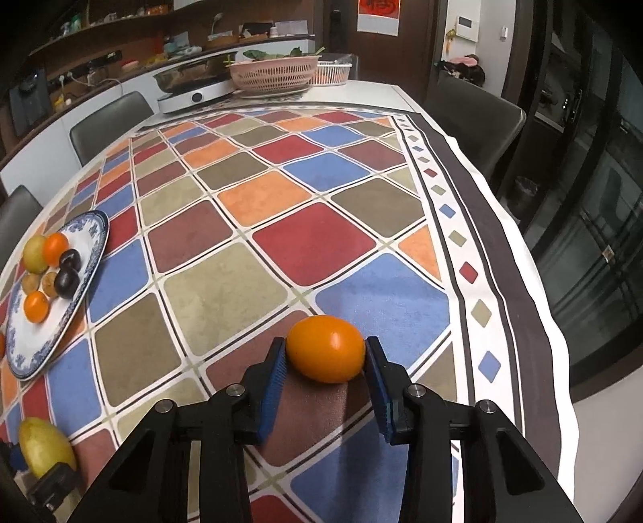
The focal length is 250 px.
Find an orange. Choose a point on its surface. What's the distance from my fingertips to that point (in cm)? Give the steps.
Where the fingertips would meet: pixel (327, 345), depth: about 12.9 cm
Orange: pixel (326, 348), depth: about 10.2 cm
Ahead = object depth - fingertip depth = 10.2 - 12.9 = -2.7 cm
Right of the fingertips: about 0.0 cm
Down from the fingertips: about -0.7 cm
Distance = sqrt(ahead^2 + right^2 + down^2) = sqrt((-2.7)^2 + 0.0^2 + (-0.7)^2) = 2.8 cm
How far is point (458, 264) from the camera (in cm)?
16.7
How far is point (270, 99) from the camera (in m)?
0.47
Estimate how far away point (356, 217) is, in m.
0.19
